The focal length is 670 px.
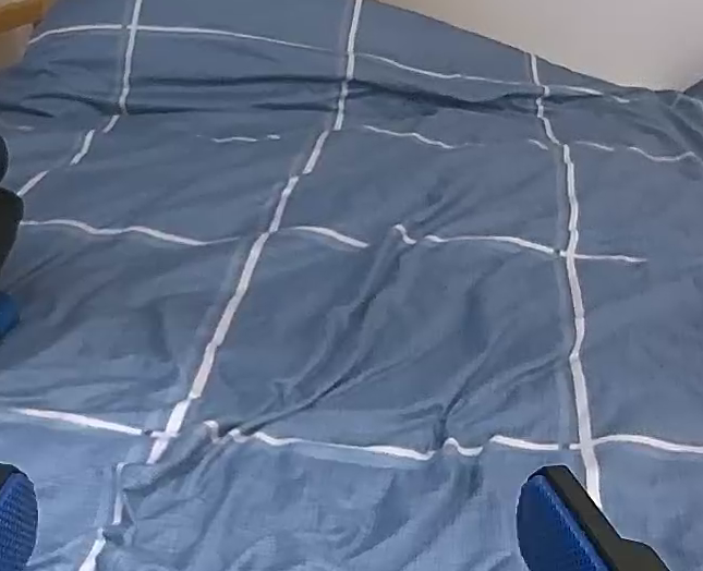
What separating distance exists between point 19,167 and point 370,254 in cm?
47.9

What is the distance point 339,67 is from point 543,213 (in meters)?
0.439

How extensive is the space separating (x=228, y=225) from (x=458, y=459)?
362mm

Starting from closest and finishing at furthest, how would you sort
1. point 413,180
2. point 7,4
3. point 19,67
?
point 413,180
point 19,67
point 7,4

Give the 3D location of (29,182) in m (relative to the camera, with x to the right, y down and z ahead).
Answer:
(-0.391, -0.127, 0.752)

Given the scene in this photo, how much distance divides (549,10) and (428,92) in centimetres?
44.5

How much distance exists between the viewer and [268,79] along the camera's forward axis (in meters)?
0.966

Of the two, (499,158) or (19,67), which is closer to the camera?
(499,158)

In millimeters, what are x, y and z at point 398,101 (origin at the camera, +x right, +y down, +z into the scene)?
(75, -279, 1002)

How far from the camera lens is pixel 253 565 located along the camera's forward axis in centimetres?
32.9

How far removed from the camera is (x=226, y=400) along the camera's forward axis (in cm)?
45.7

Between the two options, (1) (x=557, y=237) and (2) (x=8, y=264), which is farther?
(1) (x=557, y=237)

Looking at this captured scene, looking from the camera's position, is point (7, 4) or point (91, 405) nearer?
point (91, 405)

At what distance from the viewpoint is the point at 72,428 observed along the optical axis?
16.34 inches

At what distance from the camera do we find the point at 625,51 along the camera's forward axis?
1246 millimetres

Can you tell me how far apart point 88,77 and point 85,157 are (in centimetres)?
22.8

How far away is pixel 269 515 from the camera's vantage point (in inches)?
14.45

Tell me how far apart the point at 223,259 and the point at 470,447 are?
1.005ft

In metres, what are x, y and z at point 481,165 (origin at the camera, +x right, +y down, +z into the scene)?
(0.158, -0.144, 0.794)

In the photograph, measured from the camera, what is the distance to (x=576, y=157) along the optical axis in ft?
2.717

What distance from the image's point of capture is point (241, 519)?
14.20 inches

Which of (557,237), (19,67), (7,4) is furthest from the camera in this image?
(7,4)

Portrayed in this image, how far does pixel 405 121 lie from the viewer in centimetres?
93.6
